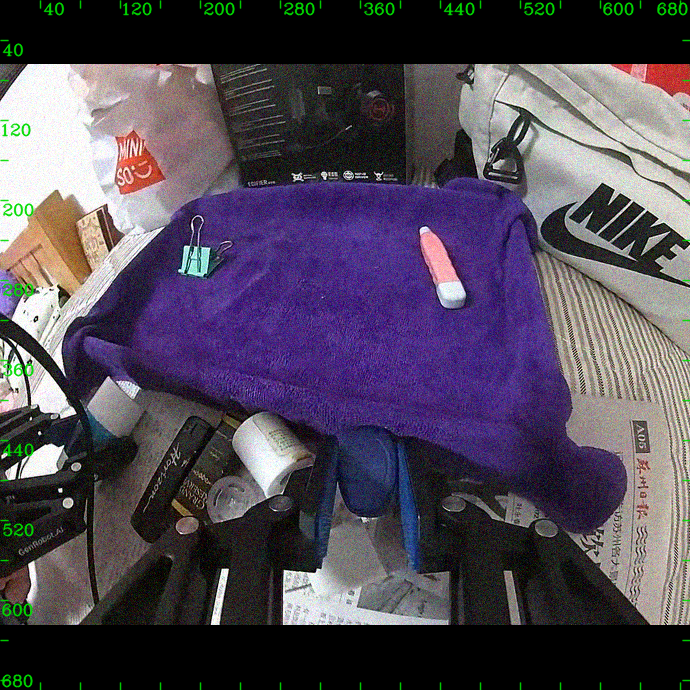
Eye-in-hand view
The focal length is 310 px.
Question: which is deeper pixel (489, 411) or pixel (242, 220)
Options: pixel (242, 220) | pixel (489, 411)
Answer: pixel (242, 220)

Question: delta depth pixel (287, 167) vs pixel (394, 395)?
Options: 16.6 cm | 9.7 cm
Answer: 16.6 cm

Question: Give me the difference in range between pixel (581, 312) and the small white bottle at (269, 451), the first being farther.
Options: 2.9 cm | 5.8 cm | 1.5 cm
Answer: 5.8 cm

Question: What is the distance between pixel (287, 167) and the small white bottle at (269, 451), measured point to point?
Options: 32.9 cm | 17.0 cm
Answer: 32.9 cm

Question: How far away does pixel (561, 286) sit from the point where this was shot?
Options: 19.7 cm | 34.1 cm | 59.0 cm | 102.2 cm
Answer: 19.7 cm

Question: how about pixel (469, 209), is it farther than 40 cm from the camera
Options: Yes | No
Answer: No

